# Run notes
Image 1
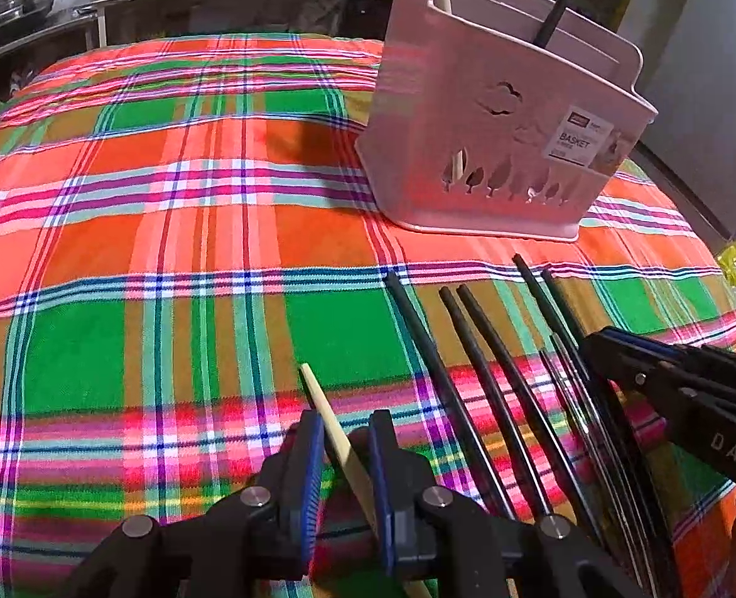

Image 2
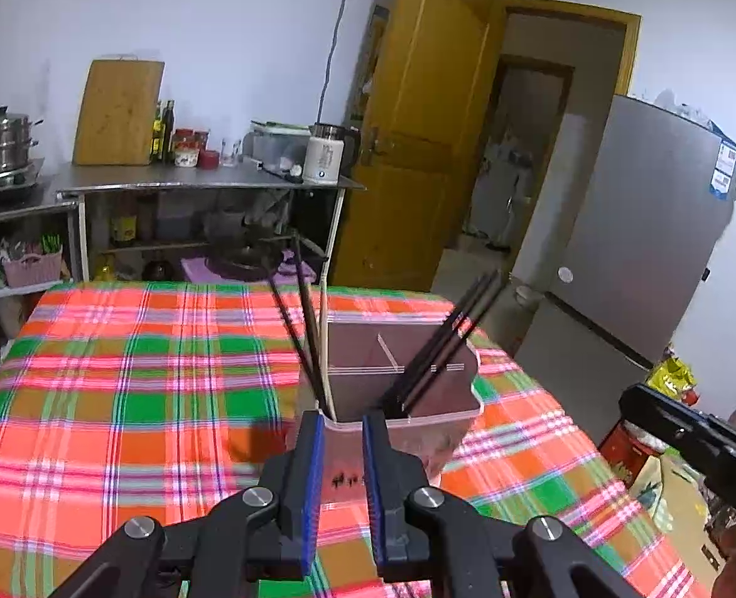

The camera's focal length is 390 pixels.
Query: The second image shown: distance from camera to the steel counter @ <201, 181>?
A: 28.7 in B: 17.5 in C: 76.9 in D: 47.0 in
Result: D
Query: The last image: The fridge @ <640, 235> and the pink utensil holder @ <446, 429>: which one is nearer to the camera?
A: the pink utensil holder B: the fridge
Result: A
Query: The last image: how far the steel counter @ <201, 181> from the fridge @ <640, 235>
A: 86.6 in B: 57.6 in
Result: B
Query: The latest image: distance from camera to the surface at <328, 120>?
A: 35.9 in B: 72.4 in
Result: B
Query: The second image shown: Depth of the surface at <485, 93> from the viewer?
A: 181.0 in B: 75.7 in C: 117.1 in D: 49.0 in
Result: B
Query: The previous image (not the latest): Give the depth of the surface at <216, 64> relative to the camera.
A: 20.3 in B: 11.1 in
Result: B
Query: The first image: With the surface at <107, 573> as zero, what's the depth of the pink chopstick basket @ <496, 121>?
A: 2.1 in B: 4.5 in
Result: B
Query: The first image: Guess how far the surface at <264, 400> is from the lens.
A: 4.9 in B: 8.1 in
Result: A
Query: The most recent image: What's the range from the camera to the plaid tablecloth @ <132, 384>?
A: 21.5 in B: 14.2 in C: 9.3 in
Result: B
